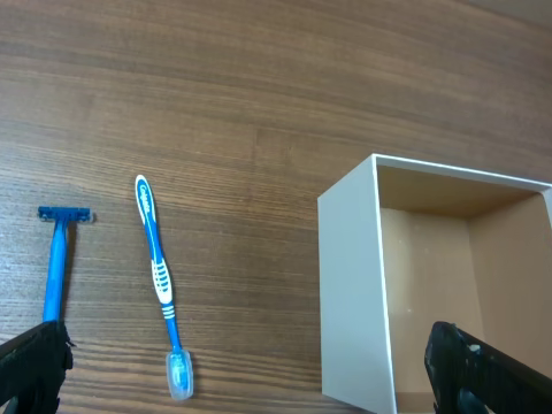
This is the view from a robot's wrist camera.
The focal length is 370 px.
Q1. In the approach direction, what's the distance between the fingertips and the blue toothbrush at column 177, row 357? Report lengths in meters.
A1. ~0.14 m

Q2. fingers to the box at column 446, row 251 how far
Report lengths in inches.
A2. ~15 in

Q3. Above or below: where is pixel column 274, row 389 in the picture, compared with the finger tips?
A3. below

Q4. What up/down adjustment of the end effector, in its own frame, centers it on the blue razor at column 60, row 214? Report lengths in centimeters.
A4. down: 7 cm

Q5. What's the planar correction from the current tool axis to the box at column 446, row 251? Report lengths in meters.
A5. right: 0.21 m / down: 0.14 m

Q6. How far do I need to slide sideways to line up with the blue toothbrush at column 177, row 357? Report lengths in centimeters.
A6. left: 5 cm

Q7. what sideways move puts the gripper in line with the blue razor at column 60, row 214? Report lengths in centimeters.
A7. left: 15 cm

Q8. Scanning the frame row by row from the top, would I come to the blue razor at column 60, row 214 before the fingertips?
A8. yes

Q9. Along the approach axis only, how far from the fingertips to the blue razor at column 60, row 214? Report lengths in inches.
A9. ~8 in

